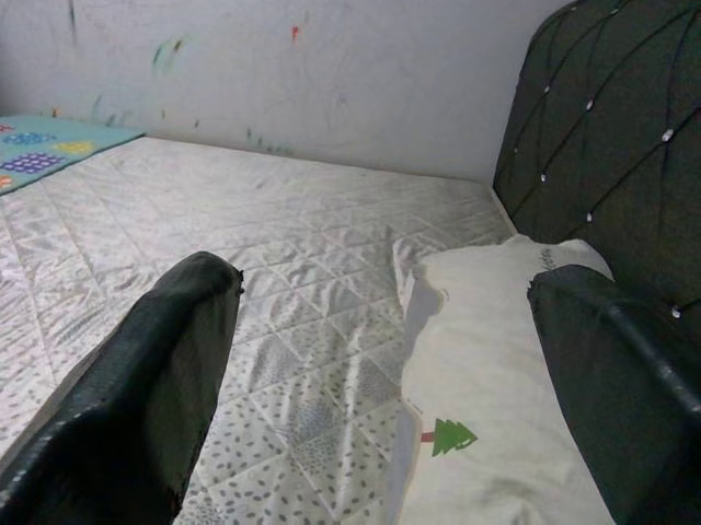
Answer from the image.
Q1. Estimate the distance between the camera and the spot at pixel [670, 372]. Roughly is fine.
A1. around 0.06 metres

Q2. What's the front-to-back distance from the spot at pixel [338, 294] to the spot at pixel [318, 44], relative to the camera? Roughly is fine.
A2. around 0.53 metres

Q3. What's the length of the vector from the spot at pixel [670, 372] to the spot at pixel [318, 44]? Roughly is fine.
A3. around 1.46 metres

Q4. Please determine how far apart the spot at pixel [620, 254] and the spot at pixel [589, 256] are. Roughly is fine.
A4. around 0.04 metres

Q5. What distance separates the spot at pixel [473, 304] from the camera? Roughly is fine.
A5. around 0.57 metres

Q6. Report the depth value at the spot at pixel [102, 232]. Roughly is fine.
A6. around 0.91 metres

Q7. Range to the spot at pixel [620, 254]? Roughly is fine.
A7. around 0.68 metres

